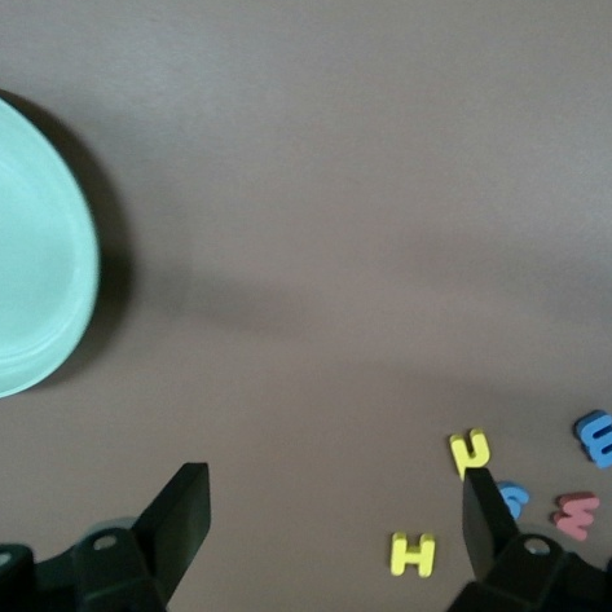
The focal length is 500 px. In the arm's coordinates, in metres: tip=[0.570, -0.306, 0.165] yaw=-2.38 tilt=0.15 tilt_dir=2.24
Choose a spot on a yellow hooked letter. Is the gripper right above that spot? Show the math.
Yellow hooked letter: pixel (467, 452)
Where the gripper would land: (355, 341)
Error right in the picture ~ 0.076 m
Error up in the picture ~ -0.081 m
Picture right, in the arm's axes = (cos(yaw), sin(yaw)) = (cos(-2.38), sin(-2.38)) = (-0.724, -0.690)
Picture up, in the arm's axes = (-sin(yaw), cos(yaw)) = (0.690, -0.724)
Move = error right * picture right + error up * picture up = 0.076 * (-0.724, -0.690) + (-0.081) * (0.690, -0.724) = (-0.111, 0.006) m
New position = tip + move = (0.570, -0.306) + (-0.111, 0.006) = (0.459, -0.300) m
Distance to move = sqrt((-0.111)**2 + 0.006**2) = 0.111 m
Lined up (within 0.02 m)? 0.111 >= 0.02, so no
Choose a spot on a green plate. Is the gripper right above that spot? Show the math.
Green plate: pixel (14, 250)
Where the gripper would land: (355, 341)
Error right in the picture ~ -0.212 m
Error up in the picture ~ 0.065 m
Picture right, in the arm's axes = (cos(yaw), sin(yaw)) = (cos(-2.38), sin(-2.38)) = (-0.724, -0.690)
Picture up, in the arm's axes = (-sin(yaw), cos(yaw)) = (0.690, -0.724)
Move = error right * picture right + error up * picture up = -0.212 * (-0.724, -0.690) + 0.065 * (0.690, -0.724) = (0.198, 0.099) m
New position = tip + move = (0.570, -0.306) + (0.198, 0.099) = (0.768, -0.207) m
Distance to move = sqrt(0.198**2 + 0.099**2) = 0.221 m
Lined up (within 0.02 m)? 0.221 >= 0.02, so no
